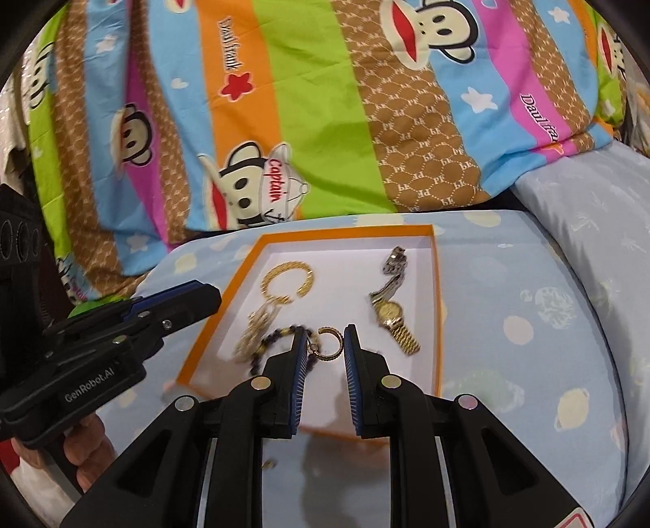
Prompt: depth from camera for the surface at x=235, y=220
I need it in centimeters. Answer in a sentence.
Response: From the lens, the surface at x=235, y=220 is about 45 cm away.

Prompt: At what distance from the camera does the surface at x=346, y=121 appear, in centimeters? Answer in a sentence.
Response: From the lens, the surface at x=346, y=121 is about 35 cm away.

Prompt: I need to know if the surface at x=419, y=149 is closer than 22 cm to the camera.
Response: No.

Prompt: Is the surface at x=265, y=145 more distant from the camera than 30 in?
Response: No.

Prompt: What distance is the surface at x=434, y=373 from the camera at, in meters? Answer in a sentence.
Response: Relative to the camera, the surface at x=434, y=373 sits at a depth of 0.16 m.

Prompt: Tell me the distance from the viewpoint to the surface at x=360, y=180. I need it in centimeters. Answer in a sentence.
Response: From the lens, the surface at x=360, y=180 is about 37 cm away.

